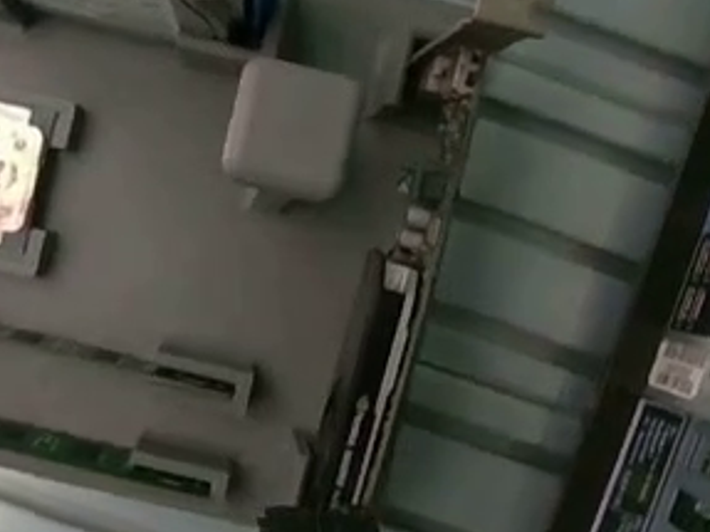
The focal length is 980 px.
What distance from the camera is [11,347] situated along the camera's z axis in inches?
13.75

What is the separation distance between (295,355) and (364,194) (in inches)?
2.55

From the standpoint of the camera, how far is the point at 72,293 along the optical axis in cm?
35.2

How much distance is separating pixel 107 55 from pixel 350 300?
0.13 meters

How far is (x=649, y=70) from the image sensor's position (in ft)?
1.25

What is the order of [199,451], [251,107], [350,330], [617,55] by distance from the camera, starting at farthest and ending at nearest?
[617,55] → [199,451] → [350,330] → [251,107]

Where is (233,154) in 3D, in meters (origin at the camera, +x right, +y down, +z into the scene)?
(-0.028, -0.026, 0.224)

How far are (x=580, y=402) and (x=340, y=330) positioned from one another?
9.7cm

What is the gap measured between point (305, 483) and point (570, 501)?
10.5 cm

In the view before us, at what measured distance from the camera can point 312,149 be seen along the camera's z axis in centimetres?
22.5

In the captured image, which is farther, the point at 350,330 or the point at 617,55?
the point at 617,55

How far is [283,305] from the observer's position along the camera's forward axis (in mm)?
361

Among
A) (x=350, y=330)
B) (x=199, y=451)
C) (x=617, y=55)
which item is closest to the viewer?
(x=350, y=330)

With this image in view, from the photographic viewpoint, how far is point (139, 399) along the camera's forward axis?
1.167 ft

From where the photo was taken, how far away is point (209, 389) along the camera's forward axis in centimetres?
34.0

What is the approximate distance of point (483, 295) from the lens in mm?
377

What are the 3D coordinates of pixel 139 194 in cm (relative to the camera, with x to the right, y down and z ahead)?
(-8.0, -2.6, 35.4)

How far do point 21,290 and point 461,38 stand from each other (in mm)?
185

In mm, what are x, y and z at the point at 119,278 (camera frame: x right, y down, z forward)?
(-87, 5, 354)

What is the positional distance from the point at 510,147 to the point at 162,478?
179 mm

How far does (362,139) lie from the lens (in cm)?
36.3
